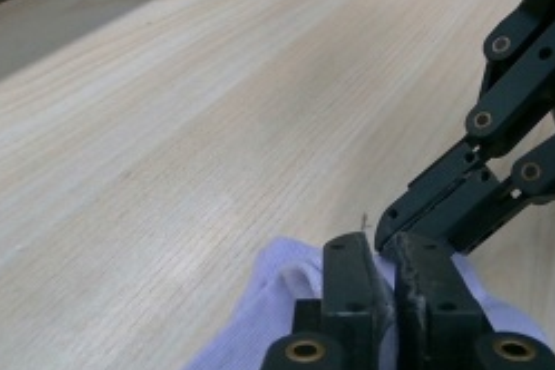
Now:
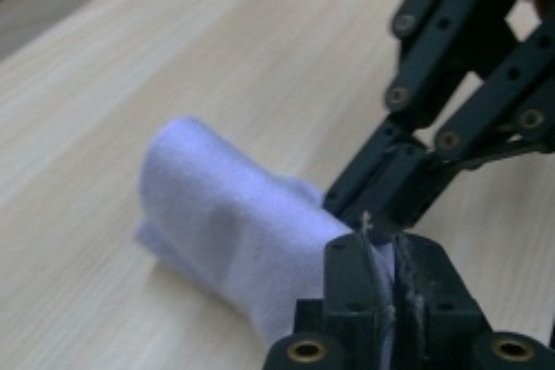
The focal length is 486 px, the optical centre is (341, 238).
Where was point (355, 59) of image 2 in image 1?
[444, 99]
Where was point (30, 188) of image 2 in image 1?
[108, 192]
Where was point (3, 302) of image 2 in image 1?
[76, 326]
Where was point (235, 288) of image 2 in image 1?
hidden
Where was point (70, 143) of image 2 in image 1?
[153, 146]
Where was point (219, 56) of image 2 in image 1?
[310, 73]
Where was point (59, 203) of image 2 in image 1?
[140, 215]
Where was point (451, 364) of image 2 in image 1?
on the gripper
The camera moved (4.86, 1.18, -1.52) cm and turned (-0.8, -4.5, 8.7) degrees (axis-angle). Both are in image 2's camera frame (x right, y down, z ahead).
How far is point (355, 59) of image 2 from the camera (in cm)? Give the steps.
Match in image 1: (444, 99)
Lens distortion: small
Corrected for the turn = (444, 99) rotated by (0.8, 4.5, -8.7) degrees = (462, 72)
Shift in x = 462 - 355 = 107 px
Pixels from centre = 462 - 341 = 121 px
Depth = (focal length * move right - pixels from centre * move ahead) / shift = (486 * 4.86 - 121 * (-1.52)) / 107 = (2361.96 - (-183.92)) / 107 = 2545.88 / 107 = 23.8 cm
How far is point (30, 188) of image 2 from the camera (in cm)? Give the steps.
Match in image 1: (108, 192)
Lens distortion: small
Corrected for the turn = (108, 192) rotated by (0.8, 4.5, -8.7) degrees = (148, 219)
Shift in x = 148 - 30 = 118 px
Pixels from centre = 148 - 341 = -193 px
Depth = (focal length * move right - pixels from centre * move ahead) / shift = (486 * 4.86 - (-193) * (-1.52)) / 118 = (2361.96 - 293.36) / 118 = 2068.6 / 118 = 17.5 cm
